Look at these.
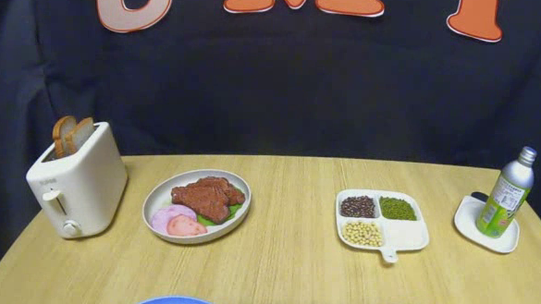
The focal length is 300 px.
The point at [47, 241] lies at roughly 45.7 centimetres from the camera.
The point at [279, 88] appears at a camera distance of 70.7 centimetres.
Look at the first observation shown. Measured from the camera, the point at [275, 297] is 34.5 centimetres away.
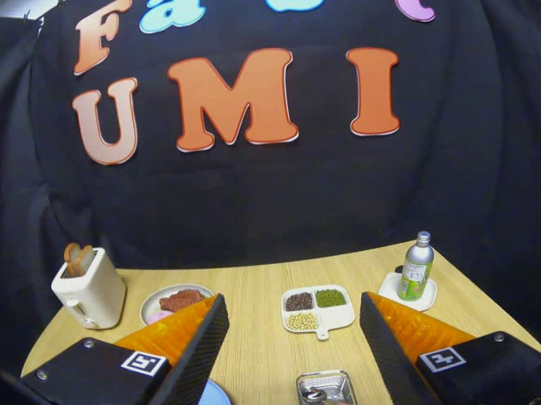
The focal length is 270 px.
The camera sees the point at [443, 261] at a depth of 59.2 centimetres.
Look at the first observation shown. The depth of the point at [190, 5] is 63.3 centimetres.
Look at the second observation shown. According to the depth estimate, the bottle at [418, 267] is 42.8 centimetres from the camera.
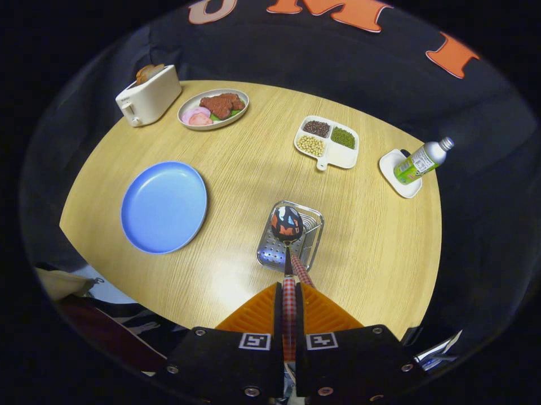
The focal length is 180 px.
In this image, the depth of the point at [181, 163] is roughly 33.4 centimetres.
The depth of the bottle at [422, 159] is 26.8 centimetres.
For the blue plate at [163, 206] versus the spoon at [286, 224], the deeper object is the blue plate.
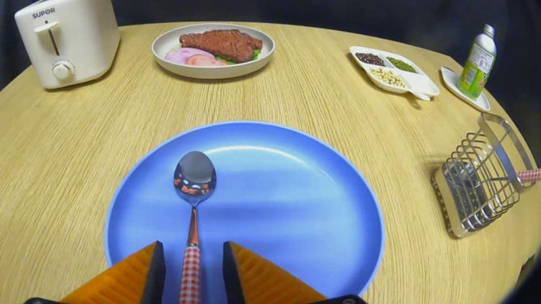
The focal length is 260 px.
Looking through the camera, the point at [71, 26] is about 22.8 centimetres away.
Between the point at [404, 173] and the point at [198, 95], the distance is 27.0 centimetres.
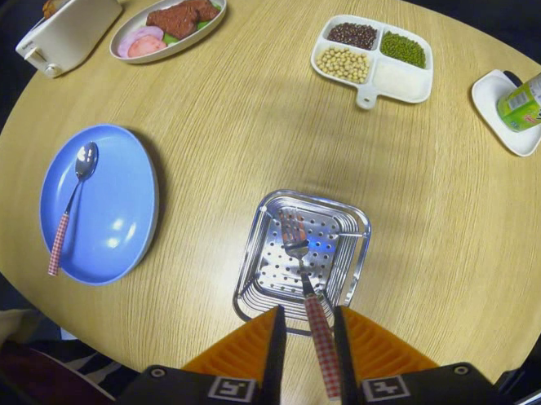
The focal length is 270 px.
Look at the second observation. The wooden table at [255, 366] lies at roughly 39.5 centimetres from the camera.
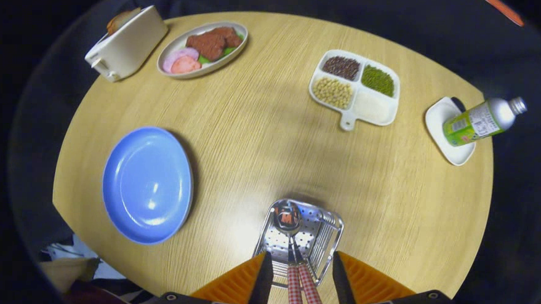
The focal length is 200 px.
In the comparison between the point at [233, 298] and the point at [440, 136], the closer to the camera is the point at [233, 298].
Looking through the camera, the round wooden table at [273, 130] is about 29.7 centimetres away.
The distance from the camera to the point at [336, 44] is 34.8 centimetres.
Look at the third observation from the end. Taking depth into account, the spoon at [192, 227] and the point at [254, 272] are 7.2 centimetres apart.
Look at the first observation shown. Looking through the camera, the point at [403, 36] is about 59.3 centimetres away.
